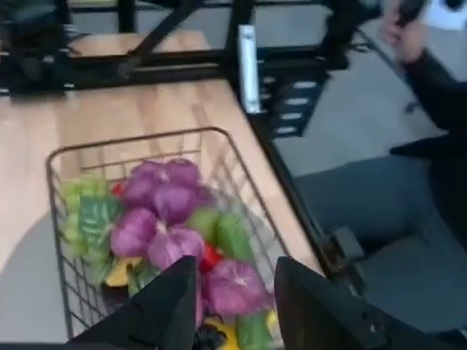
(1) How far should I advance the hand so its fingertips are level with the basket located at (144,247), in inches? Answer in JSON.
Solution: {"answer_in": 8.6}
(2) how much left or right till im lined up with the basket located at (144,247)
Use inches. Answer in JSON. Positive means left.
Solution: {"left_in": 2.7}
